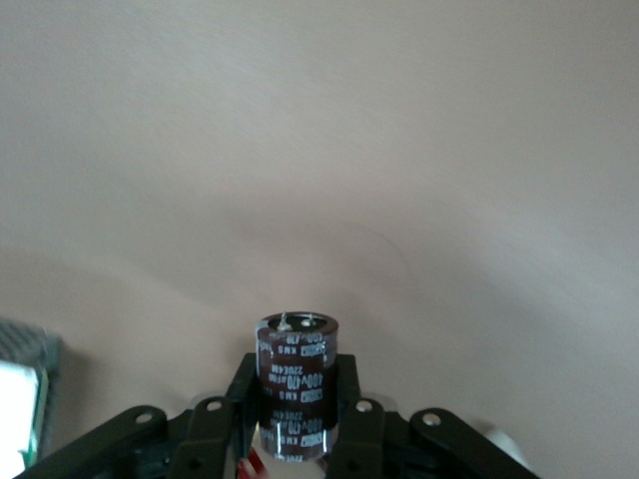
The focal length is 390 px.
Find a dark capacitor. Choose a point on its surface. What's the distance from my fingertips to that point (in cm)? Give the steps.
Where the fingertips would meet: pixel (298, 390), depth ≈ 16.4 cm
Dark capacitor: pixel (297, 383), depth ≈ 12.8 cm
Ahead = object depth - fingertip depth = 12.8 - 16.4 = -3.6 cm
Right of the fingertips ≈ 0.2 cm
Down from the fingertips ≈ -1.6 cm
Straight-line distance = √(ahead² + right² + down²) = √((-3.6)² + 0.2² + (-1.6)²) = 3.9 cm
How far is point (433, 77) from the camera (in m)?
0.20
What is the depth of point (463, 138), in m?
0.21
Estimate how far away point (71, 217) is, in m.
0.22
